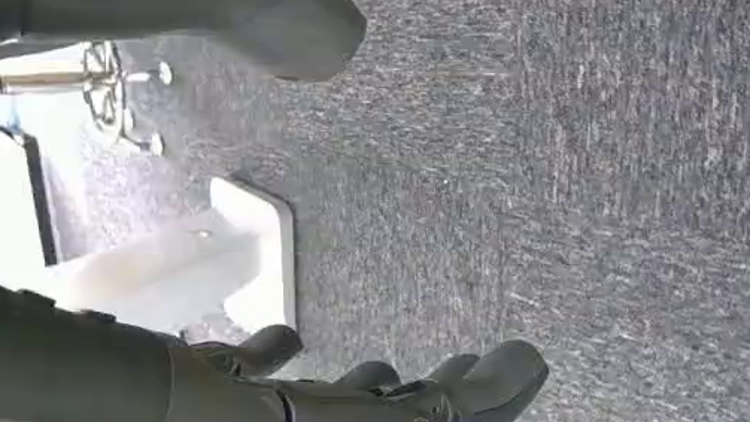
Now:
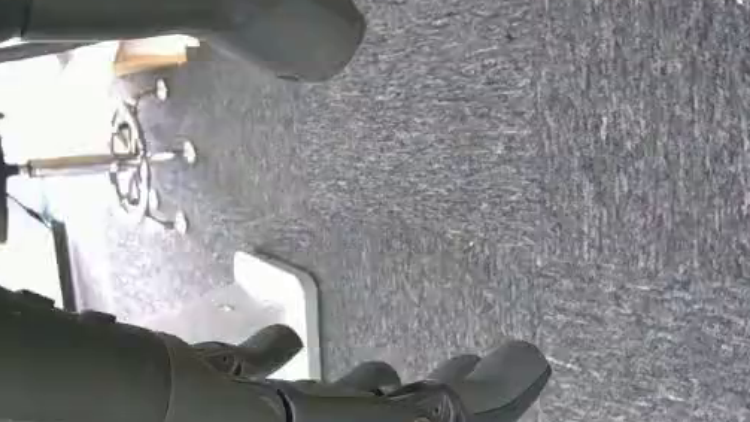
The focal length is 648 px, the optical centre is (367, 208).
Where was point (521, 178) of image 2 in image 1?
[497, 120]
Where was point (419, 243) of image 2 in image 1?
[395, 178]
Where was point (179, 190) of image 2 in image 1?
[155, 111]
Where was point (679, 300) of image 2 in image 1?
[638, 247]
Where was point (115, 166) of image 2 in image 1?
[89, 84]
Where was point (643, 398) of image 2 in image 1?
[598, 336]
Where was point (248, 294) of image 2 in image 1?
[224, 220]
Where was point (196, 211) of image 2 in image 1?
[172, 133]
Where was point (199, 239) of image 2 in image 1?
[175, 162]
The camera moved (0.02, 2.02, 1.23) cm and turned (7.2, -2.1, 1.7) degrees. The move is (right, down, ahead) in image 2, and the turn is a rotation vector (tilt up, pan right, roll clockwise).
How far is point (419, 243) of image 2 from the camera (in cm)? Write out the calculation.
Match in image 1: (395, 178)
Lens distortion: small
With the camera's turn undone = (395, 178) rotated by (-7.2, 2.1, -1.7) degrees = (419, 258)
Disparity in y = 258 - 243 = 15 px
Pixels from centre = 258 - 208 = 50 px
Depth = (focal length * move down - pixels from centre * move ahead) / disparity = (648 * 2.02 - 50 * 1.23) / 15 = (1308.96 - 61.5) / 15 = 1247.46 / 15 = 83.2 cm
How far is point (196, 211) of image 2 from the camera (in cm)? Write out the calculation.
Match in image 1: (172, 133)
Lens distortion: small
With the camera's turn undone = (172, 133) rotated by (-7.2, 2.1, -1.7) degrees = (198, 220)
Disparity in y = 220 - 211 = 9 px, too small to triangulate
Estimated depth ≈ 131.1 cm
